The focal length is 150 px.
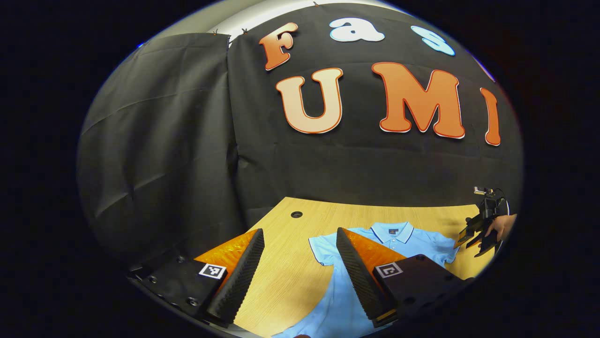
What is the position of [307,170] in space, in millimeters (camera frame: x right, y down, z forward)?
(37, -6, 708)

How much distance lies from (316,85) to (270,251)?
73.6 cm

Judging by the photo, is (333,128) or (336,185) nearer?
(333,128)

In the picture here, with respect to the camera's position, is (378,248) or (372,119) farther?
(372,119)

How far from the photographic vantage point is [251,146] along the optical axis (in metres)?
0.722

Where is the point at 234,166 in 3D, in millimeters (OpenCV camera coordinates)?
(-349, -30, 741)

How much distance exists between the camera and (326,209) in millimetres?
708

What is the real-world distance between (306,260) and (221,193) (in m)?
0.543

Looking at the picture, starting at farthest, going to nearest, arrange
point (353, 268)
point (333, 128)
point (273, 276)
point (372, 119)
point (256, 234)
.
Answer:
1. point (333, 128)
2. point (372, 119)
3. point (273, 276)
4. point (256, 234)
5. point (353, 268)

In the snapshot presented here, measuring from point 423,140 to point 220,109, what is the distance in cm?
91.7

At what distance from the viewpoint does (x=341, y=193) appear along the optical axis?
27.51 inches

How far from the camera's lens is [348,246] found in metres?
0.109

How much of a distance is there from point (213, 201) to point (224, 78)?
0.750 m

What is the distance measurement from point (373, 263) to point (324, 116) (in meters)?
0.580

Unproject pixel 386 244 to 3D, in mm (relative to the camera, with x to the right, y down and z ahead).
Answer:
(302, 287, 402)

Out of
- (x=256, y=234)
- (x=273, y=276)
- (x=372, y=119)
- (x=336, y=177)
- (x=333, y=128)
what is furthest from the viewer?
(x=336, y=177)

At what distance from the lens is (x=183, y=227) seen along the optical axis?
521 mm

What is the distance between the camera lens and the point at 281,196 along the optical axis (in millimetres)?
851

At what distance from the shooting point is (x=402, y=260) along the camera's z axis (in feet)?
0.214

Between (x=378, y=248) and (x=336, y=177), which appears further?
(x=336, y=177)

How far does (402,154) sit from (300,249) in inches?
21.57

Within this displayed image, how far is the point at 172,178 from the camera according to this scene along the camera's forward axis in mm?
481

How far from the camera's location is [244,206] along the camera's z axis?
821 mm
